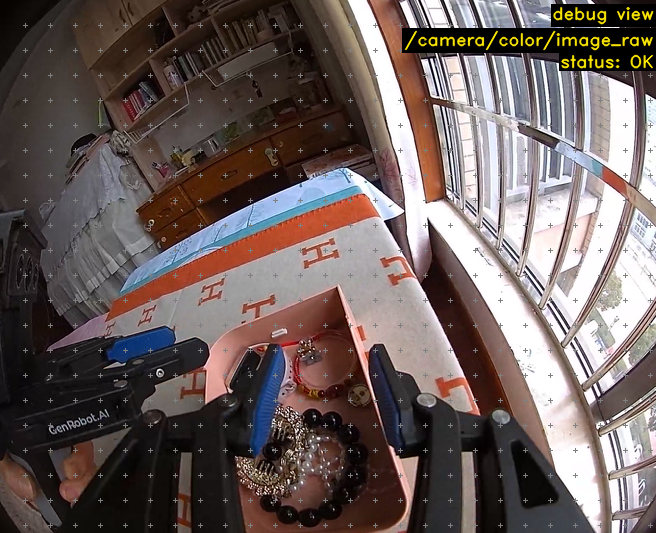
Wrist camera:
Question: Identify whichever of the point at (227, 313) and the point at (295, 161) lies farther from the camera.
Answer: the point at (295, 161)

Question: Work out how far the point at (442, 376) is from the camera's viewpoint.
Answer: approximately 0.167 m

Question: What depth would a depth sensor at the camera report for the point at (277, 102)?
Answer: approximately 1.329 m

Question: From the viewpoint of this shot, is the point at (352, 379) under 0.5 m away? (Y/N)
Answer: Y

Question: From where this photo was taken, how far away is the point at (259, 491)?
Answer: approximately 0.123 m

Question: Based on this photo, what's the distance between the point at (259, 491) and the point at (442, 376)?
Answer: approximately 0.158 m

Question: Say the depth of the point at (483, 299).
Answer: approximately 0.581 m

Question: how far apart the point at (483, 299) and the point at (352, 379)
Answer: approximately 0.550 m

